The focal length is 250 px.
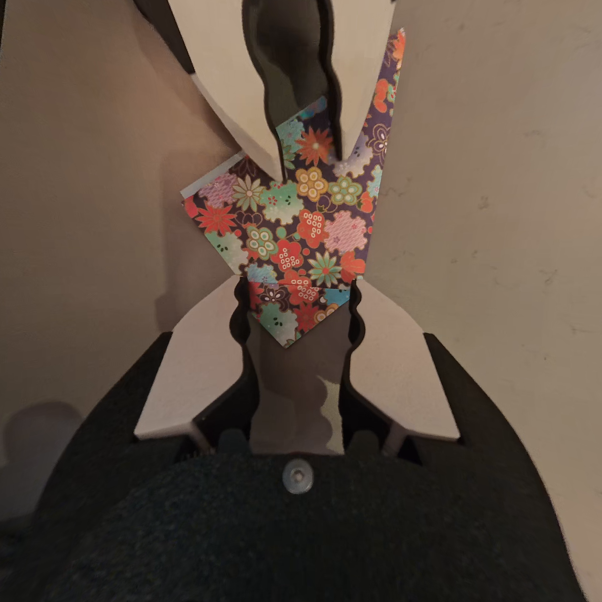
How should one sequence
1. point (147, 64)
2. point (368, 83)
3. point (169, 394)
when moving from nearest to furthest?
point (169, 394) < point (368, 83) < point (147, 64)

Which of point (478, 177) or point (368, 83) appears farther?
point (478, 177)

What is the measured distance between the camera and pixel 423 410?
0.07 m

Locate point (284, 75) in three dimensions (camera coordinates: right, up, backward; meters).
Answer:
(-0.009, 0.124, -0.139)

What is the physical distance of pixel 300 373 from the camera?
5.87 inches

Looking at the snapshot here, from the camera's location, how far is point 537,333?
147 mm

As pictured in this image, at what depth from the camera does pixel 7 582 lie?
14.5 centimetres

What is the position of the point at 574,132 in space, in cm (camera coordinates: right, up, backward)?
(15.2, 9.4, -14.0)

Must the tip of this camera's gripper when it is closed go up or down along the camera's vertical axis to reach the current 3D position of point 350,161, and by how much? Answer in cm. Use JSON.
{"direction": "up", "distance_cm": 6.7}

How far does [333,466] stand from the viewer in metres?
0.05

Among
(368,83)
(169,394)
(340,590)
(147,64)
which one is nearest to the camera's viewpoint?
(340,590)

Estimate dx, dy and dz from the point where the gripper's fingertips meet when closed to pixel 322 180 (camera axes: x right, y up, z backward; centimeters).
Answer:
(1.3, 5.7, 0.1)

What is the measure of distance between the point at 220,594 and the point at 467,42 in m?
0.23

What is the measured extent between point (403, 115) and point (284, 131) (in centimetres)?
6.7

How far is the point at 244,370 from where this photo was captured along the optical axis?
75 millimetres

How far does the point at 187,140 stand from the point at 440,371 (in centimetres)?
16.6

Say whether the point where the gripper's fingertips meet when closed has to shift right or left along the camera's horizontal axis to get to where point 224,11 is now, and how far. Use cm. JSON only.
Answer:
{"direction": "left", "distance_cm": 2.5}

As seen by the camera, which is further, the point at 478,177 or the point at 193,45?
the point at 478,177

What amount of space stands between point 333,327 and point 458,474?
0.10m

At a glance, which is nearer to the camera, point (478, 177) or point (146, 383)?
point (146, 383)

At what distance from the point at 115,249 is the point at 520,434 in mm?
261

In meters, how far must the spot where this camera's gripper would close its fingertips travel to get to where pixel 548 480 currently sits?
0.19

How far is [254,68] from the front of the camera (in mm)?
95

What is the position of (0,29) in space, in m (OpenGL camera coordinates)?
(-0.163, 0.147, -0.137)

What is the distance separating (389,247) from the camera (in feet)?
0.47

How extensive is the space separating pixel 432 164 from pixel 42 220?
0.730 feet

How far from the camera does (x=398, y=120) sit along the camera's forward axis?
0.14 m
